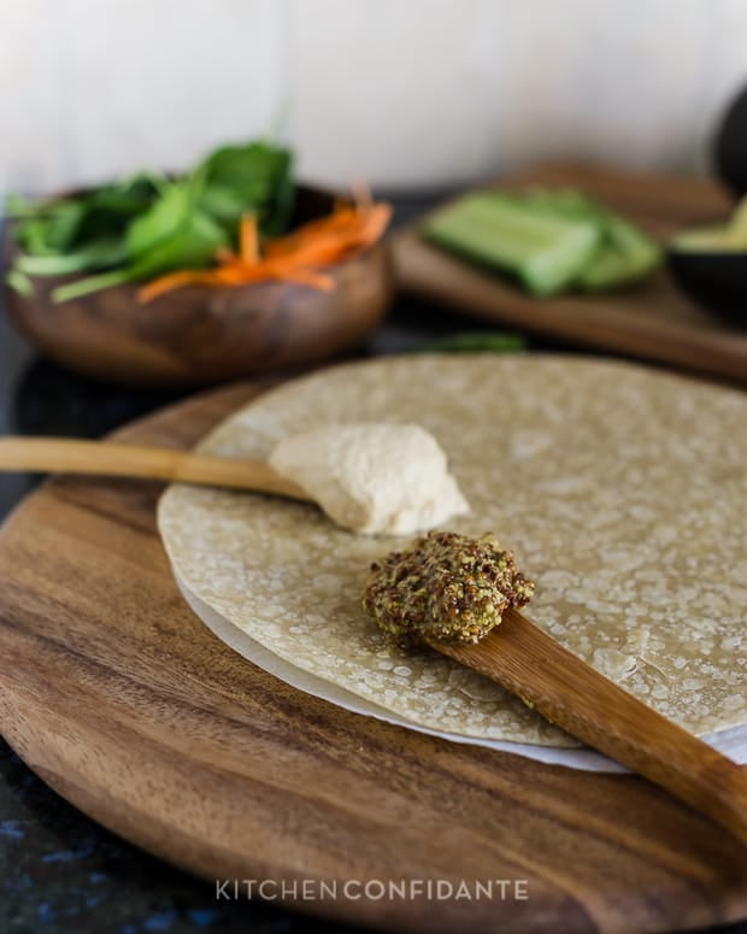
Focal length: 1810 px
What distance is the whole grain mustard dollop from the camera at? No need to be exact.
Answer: 507 mm
